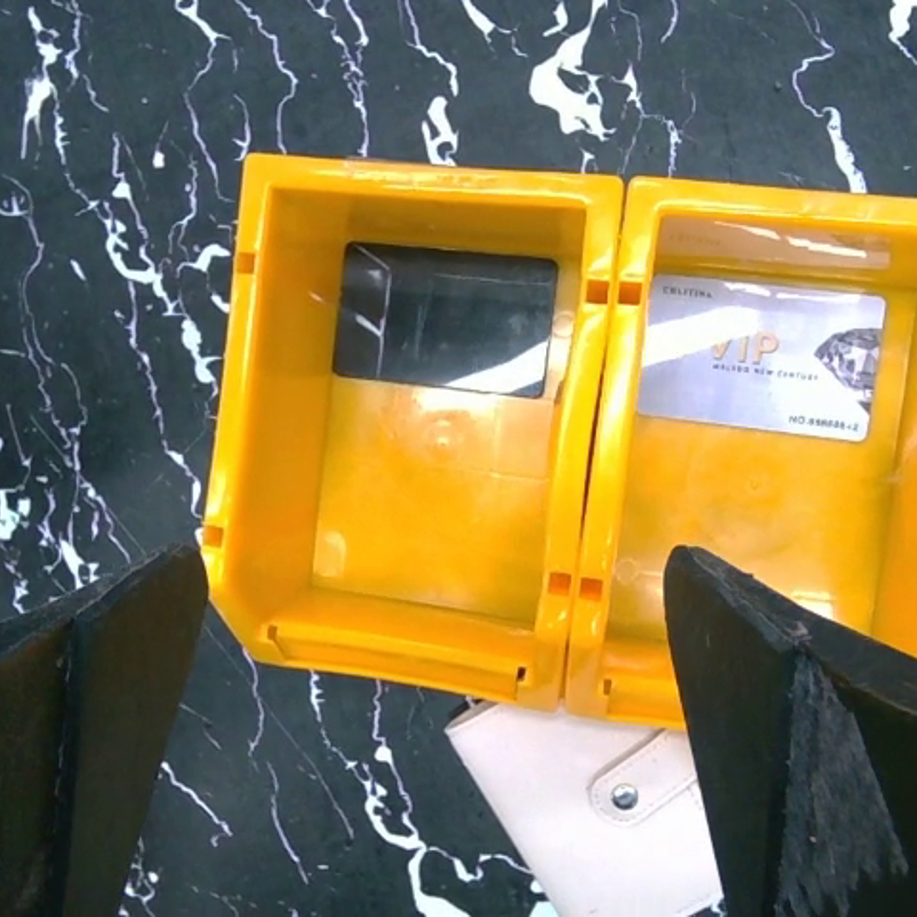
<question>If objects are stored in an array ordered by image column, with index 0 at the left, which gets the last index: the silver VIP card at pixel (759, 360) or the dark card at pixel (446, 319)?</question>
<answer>the silver VIP card</answer>
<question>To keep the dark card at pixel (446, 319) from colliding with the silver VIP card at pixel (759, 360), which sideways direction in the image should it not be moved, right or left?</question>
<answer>right</answer>
